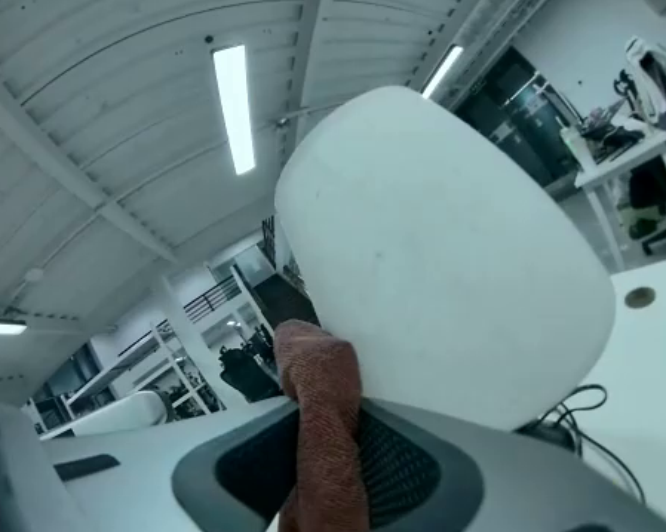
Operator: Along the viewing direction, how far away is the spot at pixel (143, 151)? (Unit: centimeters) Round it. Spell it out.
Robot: one hundred forty-seven centimetres
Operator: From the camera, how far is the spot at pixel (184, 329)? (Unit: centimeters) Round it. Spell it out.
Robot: two hundred seventy centimetres
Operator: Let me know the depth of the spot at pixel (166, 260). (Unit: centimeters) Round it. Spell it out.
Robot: two hundred eighty-five centimetres
